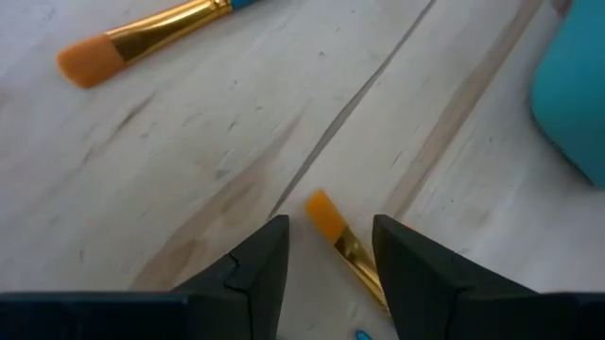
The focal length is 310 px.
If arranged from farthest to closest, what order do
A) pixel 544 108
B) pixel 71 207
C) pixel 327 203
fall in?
pixel 544 108 → pixel 327 203 → pixel 71 207

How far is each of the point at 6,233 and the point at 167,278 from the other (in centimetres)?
4.3

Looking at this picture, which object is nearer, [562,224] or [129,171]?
[129,171]

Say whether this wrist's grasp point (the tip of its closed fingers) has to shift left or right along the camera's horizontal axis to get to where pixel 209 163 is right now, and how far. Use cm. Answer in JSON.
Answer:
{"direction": "left", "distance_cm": 4.0}

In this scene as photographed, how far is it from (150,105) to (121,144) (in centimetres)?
1.4

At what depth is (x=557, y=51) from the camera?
4.96 inches

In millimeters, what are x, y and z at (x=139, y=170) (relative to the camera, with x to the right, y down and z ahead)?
(-49, -1, 91)

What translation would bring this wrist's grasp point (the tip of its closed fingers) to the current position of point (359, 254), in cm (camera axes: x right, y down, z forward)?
(1.0, 1.0, 0.1)

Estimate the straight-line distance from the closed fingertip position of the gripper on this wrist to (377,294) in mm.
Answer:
30

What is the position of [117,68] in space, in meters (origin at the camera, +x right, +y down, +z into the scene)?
(-0.055, -0.031, 0.089)

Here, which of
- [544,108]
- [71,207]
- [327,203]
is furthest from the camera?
[544,108]

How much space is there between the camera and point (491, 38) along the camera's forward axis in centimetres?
13.3

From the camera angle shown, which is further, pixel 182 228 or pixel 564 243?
pixel 564 243

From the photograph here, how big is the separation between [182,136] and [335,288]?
0.073 meters

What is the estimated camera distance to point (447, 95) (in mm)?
125

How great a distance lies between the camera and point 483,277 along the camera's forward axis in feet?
0.208

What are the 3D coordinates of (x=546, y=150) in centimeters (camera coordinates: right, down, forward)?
(11.4, -1.0, 14.3)

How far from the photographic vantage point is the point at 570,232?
0.147 m

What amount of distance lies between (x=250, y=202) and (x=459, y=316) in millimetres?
66

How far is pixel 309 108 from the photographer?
107 mm

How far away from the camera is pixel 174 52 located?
94mm

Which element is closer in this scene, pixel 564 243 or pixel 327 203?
pixel 327 203

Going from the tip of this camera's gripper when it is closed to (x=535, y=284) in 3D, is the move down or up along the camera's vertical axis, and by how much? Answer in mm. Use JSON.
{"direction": "down", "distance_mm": 33}

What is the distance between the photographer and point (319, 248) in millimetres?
108

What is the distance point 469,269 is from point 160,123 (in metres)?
0.092

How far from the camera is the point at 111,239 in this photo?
88mm

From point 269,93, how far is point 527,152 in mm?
121
